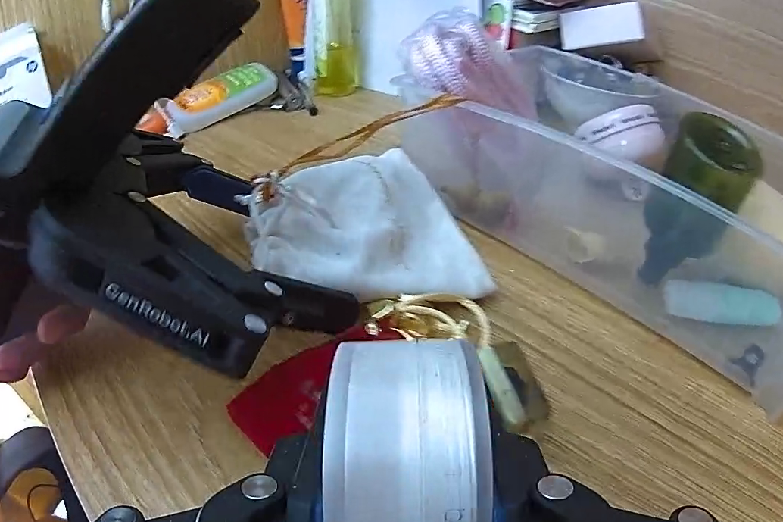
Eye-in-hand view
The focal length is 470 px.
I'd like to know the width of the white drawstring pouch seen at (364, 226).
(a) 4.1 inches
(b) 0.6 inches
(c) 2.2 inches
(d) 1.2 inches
a
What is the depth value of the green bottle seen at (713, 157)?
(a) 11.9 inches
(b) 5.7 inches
b
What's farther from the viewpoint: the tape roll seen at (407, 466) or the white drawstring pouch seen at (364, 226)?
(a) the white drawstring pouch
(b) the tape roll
a
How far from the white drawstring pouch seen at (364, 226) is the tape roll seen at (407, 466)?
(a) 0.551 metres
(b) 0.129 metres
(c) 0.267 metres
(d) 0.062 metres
b
